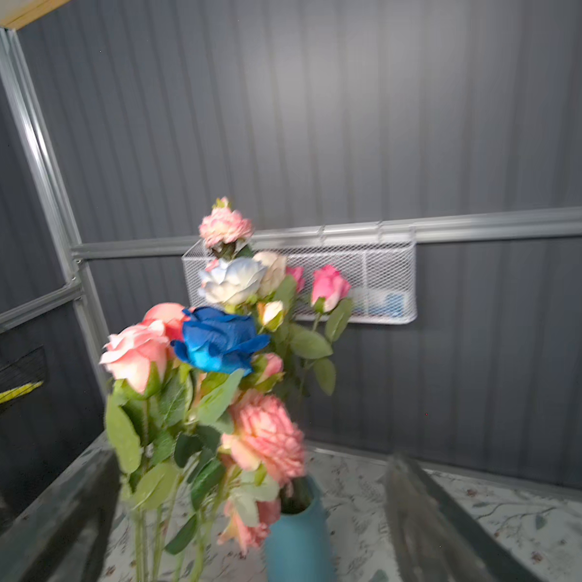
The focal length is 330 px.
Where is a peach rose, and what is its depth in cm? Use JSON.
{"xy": [138, 348], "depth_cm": 28.1}
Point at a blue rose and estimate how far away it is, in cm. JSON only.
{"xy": [222, 342], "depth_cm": 24.1}
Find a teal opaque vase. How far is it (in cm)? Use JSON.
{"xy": [296, 548], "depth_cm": 38.7}
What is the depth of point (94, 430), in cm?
94.8
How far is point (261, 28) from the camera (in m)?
0.54
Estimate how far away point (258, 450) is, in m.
0.24
